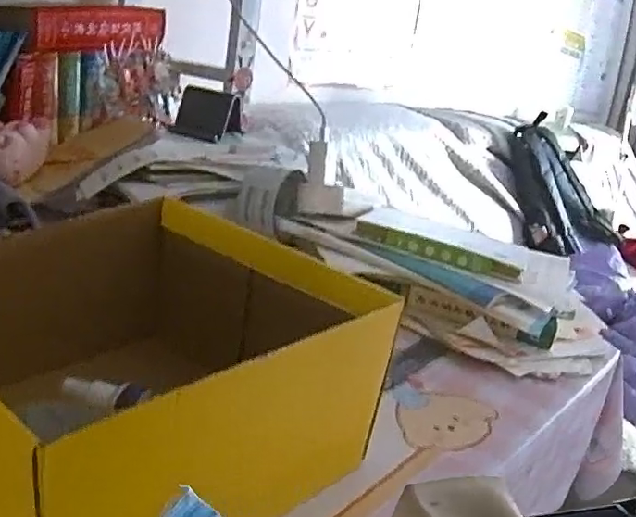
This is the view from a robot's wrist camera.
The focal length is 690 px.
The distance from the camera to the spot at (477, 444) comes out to 19.5 in.
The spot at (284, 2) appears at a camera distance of 56.5 in.
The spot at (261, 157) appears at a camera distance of 32.1 in.
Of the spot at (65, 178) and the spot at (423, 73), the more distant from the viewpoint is the spot at (423, 73).
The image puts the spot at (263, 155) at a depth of 32.2 in.
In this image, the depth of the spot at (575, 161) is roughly 96.1 in.
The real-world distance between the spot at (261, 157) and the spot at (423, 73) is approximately 48.9 in.
